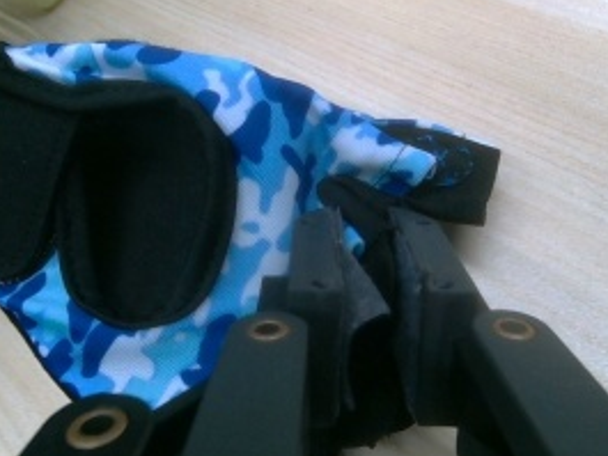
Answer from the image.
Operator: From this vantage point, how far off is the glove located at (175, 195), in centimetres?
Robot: 9.0
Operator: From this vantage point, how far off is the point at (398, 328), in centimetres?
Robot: 8.2
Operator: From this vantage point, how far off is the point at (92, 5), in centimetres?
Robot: 19.5
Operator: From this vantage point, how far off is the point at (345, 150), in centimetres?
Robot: 9.0
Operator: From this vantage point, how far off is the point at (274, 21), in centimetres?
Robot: 16.6
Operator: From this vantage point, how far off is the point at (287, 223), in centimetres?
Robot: 9.2
